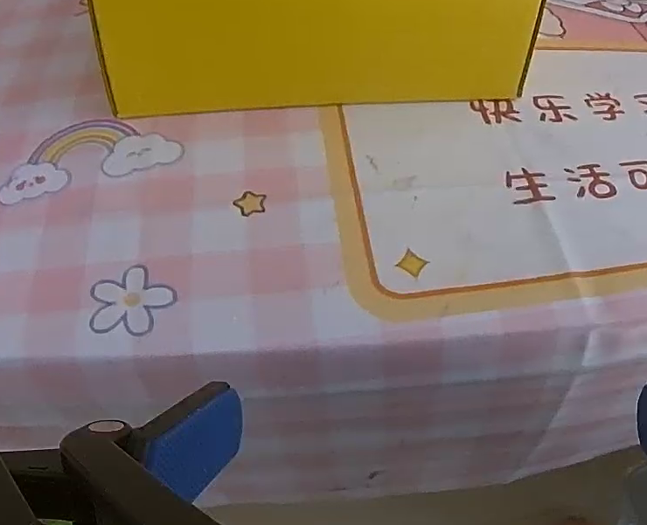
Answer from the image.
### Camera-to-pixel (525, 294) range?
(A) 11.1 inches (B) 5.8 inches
(A)

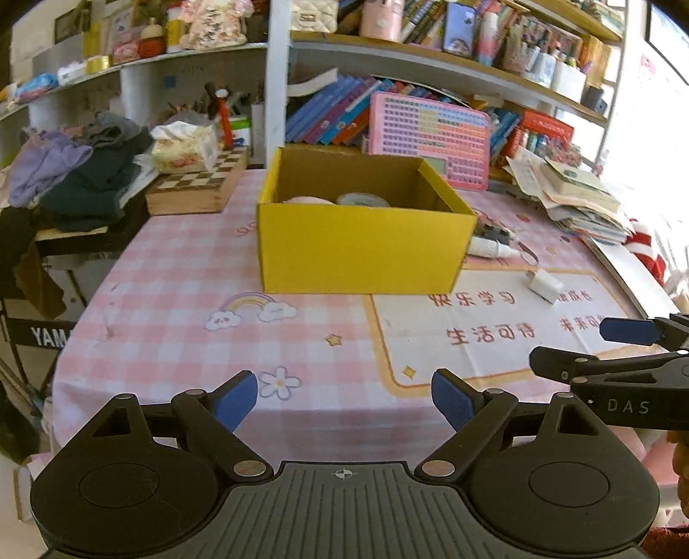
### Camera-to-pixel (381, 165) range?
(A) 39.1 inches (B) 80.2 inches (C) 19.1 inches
(C)

